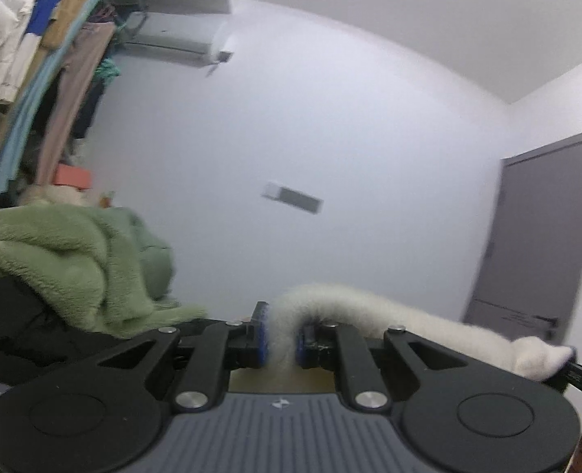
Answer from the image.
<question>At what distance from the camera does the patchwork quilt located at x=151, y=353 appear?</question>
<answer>No patchwork quilt in view</answer>
<question>Point to a black garment, then give the depth in m.</question>
<answer>x=26, y=329, 0.30 m</answer>
<question>Give me the direct distance from the point at x=212, y=163 to the point at x=105, y=114.</question>
<answer>Around 0.93 m</answer>
<question>Where along the depth axis is the point at x=386, y=270, counting from the camera?</question>
<answer>Around 1.82 m</answer>
